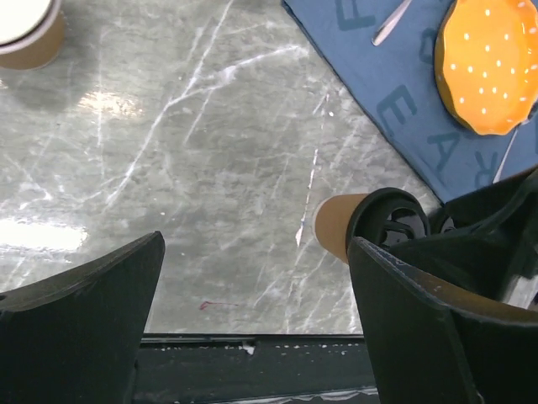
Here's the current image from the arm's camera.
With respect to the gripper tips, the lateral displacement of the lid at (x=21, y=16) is 12 centimeters left.
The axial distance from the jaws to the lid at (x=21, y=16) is 10 centimeters.
